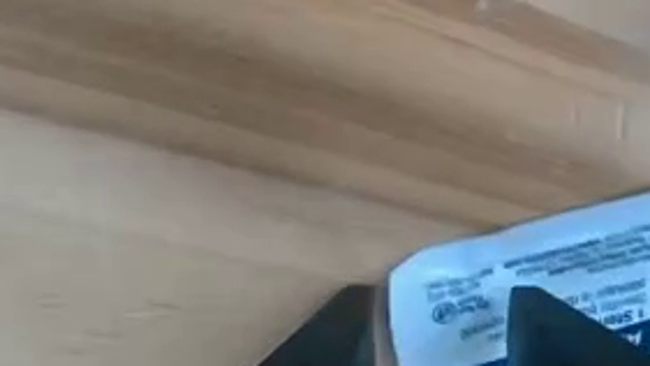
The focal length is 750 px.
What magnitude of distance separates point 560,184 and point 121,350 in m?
0.067

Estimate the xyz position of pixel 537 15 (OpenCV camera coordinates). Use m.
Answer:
(0.027, -0.022, 0.095)

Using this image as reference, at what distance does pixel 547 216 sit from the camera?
0.358ft

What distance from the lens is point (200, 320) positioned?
10.7 centimetres

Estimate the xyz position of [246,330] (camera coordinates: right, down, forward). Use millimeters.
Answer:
(-11, 21, 109)

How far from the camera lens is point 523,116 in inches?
3.98

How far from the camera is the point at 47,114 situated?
9.0cm

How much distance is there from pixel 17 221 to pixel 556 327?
0.067m

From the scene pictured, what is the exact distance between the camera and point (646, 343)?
0.121 metres

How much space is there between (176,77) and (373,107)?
0.081 ft

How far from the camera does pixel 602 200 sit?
110mm

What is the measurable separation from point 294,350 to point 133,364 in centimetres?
3.6

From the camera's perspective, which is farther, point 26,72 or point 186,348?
point 186,348

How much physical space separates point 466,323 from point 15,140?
6.7 centimetres

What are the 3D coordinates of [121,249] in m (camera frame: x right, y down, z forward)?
(-0.026, 0.009, 0.100)

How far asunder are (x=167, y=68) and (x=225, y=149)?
0.041ft

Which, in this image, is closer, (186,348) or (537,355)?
(537,355)

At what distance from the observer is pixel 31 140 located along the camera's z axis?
0.301 feet

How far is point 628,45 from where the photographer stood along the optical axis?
9.9 centimetres

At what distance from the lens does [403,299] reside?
110 mm
